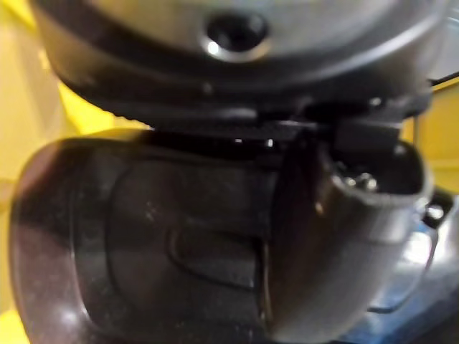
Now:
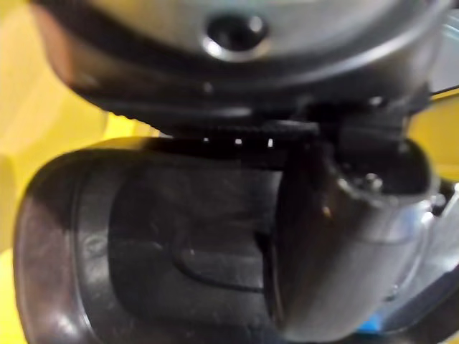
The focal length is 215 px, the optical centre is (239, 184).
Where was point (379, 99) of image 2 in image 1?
on the gripper
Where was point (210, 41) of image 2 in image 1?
moved
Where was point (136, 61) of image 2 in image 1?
on the gripper
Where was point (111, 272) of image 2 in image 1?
moved
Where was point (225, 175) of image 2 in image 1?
moved
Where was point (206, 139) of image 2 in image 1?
moved
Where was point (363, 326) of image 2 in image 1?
out of view
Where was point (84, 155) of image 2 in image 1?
moved
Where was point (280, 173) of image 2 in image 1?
moved
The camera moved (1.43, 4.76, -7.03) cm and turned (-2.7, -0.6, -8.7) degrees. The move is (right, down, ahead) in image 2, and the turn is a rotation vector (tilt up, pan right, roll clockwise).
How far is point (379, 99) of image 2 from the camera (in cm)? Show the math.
In image 1: it moves with the camera, so can't triangulate
Depth by eye ≈ 4.4 cm
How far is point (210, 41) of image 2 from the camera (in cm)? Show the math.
In image 1: it moved, so can't triangulate
Depth by eye ≈ 3.7 cm
